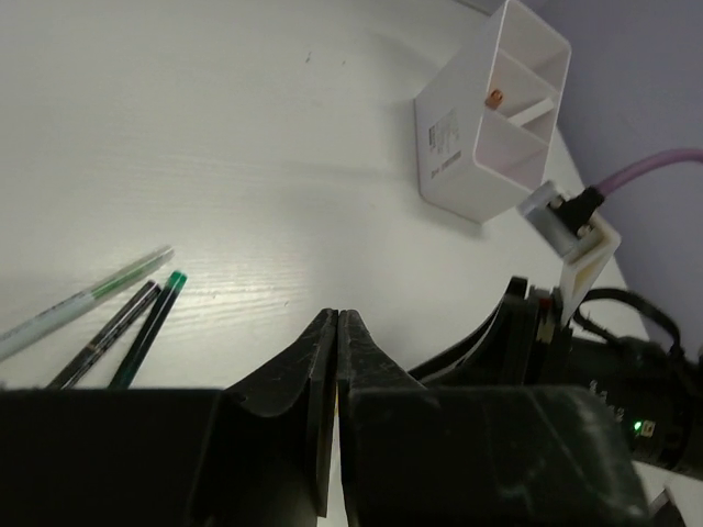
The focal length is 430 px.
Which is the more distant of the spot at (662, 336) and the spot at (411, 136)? That would be the spot at (662, 336).
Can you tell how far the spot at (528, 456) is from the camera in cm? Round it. The spot at (528, 456) sits about 3 centimeters away.
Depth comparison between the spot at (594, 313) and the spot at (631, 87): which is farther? My answer is the spot at (631, 87).
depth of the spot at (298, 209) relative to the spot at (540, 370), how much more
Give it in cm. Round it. 13 centimeters more distance.
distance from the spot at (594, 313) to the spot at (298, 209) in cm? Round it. 41 centimeters
